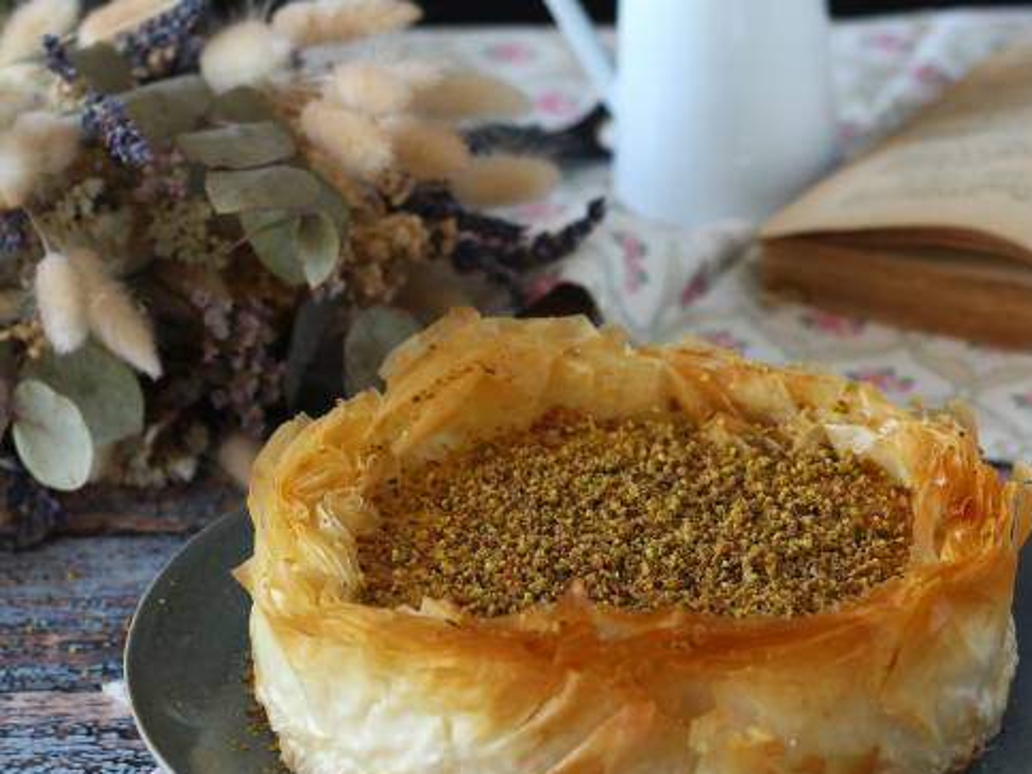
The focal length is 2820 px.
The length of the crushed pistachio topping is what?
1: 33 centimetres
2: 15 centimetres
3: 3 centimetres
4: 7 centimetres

2

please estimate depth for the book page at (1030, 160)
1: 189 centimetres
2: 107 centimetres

2

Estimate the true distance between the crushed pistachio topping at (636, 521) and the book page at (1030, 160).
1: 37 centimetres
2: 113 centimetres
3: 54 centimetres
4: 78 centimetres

1

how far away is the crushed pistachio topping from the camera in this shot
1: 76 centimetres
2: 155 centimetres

1

